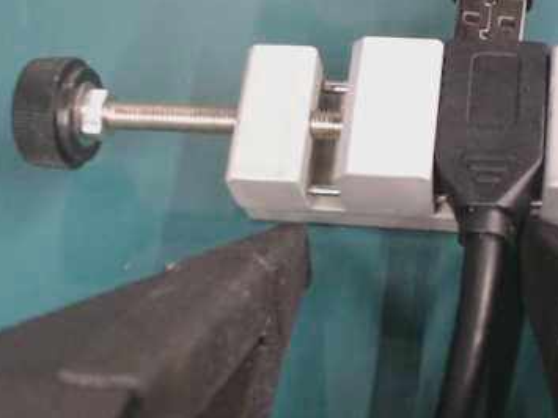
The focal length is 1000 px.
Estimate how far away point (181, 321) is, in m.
0.096
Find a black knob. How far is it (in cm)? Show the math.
Location: (51, 85)
Edges: (53, 166), (58, 58)
Apparent span = √((58 - 53)² + (166 - 58)²) = 108 px
Actual span ≈ 1.7 cm
Depth = focal length × actual span / apparent span = 1000 × 1.7 / 108 = 15.7 cm
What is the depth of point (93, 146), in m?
0.159
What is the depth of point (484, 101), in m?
0.141
